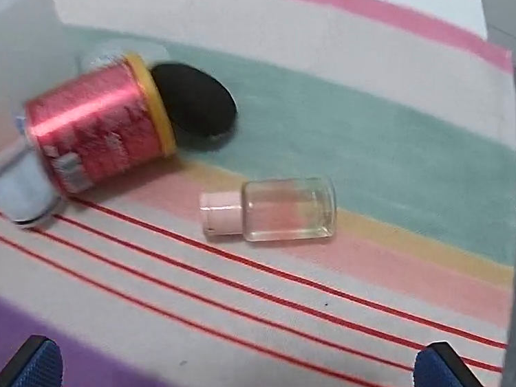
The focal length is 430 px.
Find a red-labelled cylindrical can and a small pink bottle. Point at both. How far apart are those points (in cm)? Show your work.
Red-labelled cylindrical can: pixel (101, 124), depth ≈ 17.8 cm
Small pink bottle: pixel (273, 207), depth ≈ 19.6 cm
Difference across the image ≈ 8.5 cm
Depth difference = 19.6 - 17.8 = 1.8 cm
Straight-line distance = sqrt(difference across the image^2 + depth difference^2) = sqrt(8.5^2 + 1.8^2) = 8.7 cm
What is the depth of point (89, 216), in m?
0.211
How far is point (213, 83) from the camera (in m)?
0.228
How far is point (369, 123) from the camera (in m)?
0.236
